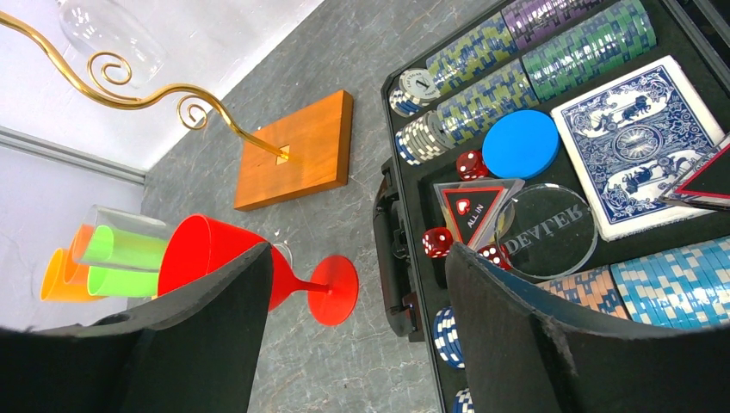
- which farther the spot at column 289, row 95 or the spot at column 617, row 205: The spot at column 289, row 95
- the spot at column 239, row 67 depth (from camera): 705 millimeters
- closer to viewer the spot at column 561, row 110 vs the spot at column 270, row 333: The spot at column 561, row 110
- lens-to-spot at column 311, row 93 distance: 534 millimeters
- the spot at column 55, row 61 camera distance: 321 millimeters
